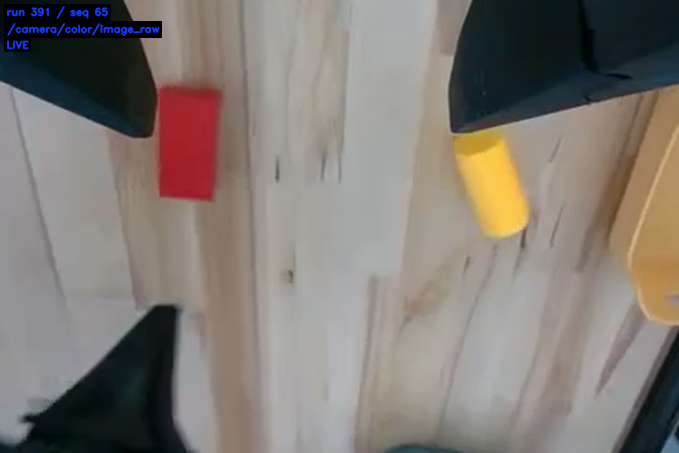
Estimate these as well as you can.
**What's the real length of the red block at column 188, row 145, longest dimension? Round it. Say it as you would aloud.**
six centimetres

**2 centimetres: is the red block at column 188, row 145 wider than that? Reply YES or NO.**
YES

